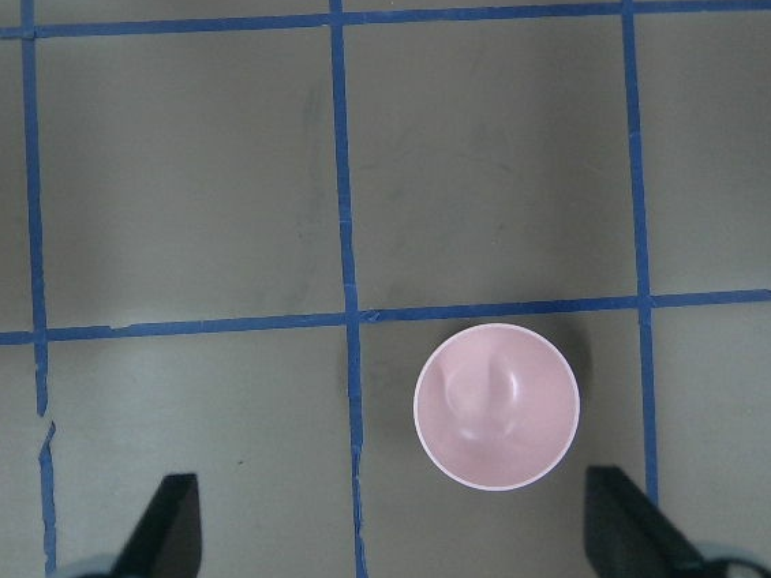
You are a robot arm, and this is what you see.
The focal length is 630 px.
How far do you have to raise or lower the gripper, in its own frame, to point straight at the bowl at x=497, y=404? down by 9.6 centimeters
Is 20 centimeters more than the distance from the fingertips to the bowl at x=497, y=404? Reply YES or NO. NO
